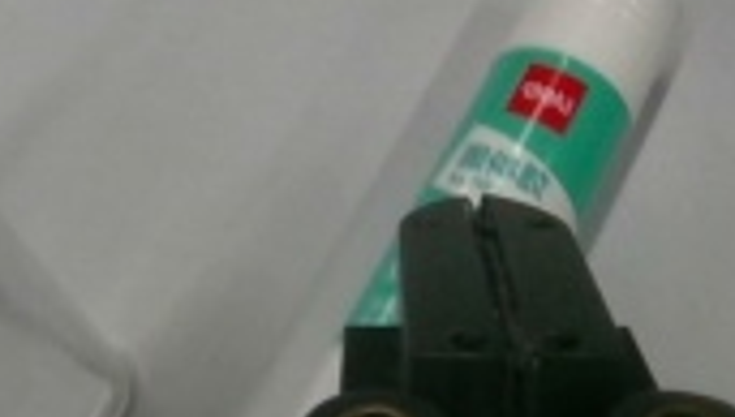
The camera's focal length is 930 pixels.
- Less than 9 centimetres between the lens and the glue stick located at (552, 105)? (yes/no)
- No.
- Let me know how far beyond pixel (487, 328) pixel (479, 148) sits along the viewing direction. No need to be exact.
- 5 centimetres.
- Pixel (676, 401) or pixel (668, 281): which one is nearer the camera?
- Pixel (676, 401).
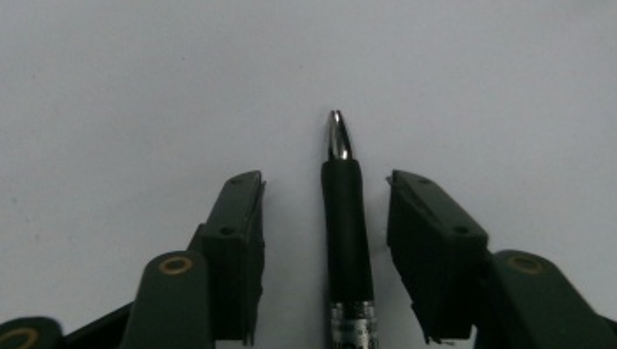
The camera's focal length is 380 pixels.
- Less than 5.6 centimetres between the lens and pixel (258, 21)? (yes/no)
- No.
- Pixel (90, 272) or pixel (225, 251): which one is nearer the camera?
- Pixel (225, 251).
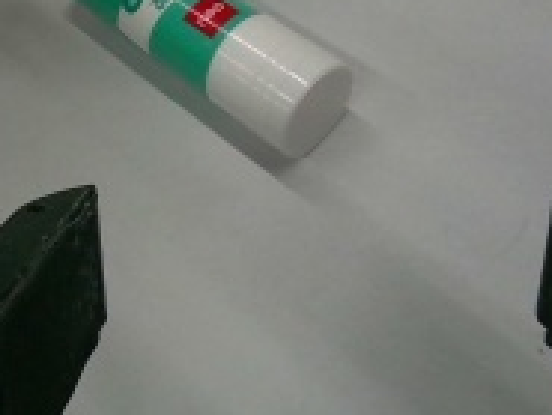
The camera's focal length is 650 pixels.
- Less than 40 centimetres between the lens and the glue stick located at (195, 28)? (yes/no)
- Yes.
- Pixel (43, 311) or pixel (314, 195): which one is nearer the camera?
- Pixel (43, 311).
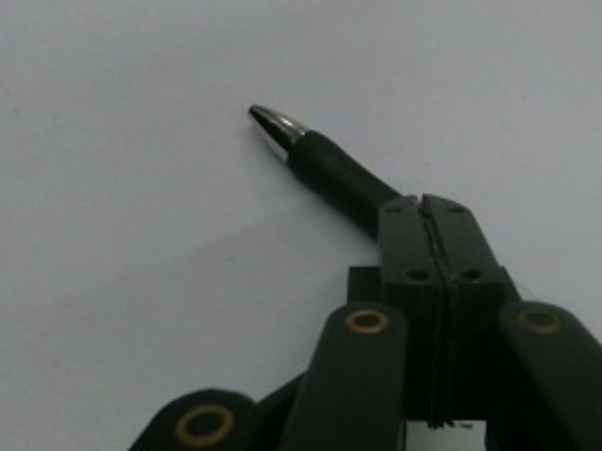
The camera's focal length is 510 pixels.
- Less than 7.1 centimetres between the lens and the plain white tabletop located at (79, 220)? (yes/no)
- No.
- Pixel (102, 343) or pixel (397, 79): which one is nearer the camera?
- Pixel (102, 343).
